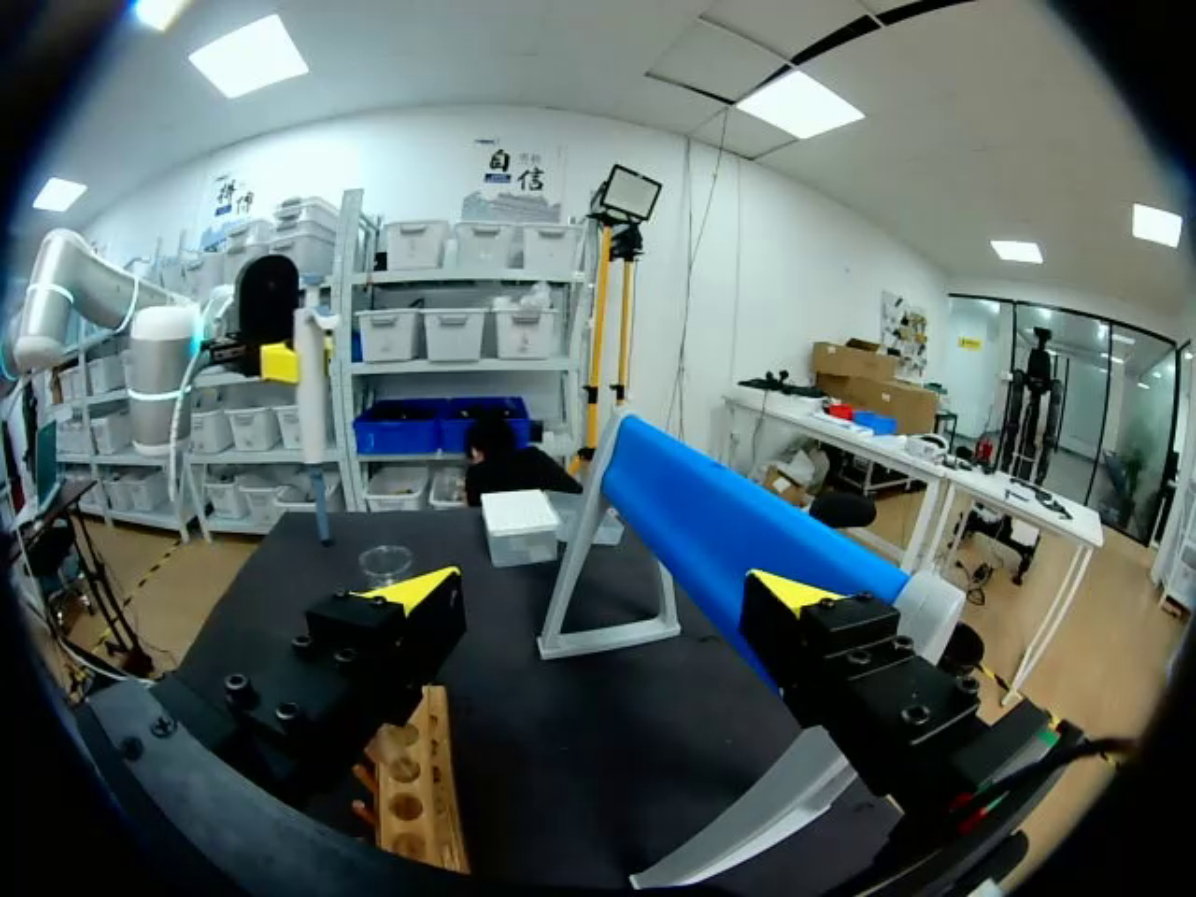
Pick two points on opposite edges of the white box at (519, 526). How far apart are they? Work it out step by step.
Physical size: about 10.6 cm
Edges: (487, 531), (559, 522)
Apparent size = sqrt((559 - 487)^2 + (531 - 522)^2) = 73 px
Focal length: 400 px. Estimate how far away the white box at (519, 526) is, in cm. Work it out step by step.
Distance = focal length * physical size / apparent size = 400 * 10.6 / 73 = 58.1 cm
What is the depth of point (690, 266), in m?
2.476
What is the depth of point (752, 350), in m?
2.795
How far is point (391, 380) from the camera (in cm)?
206.6
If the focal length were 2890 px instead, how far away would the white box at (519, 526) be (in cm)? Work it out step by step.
Distance = focal length * physical size / apparent size = 2890 * 10.6 / 73 = 419.6 cm
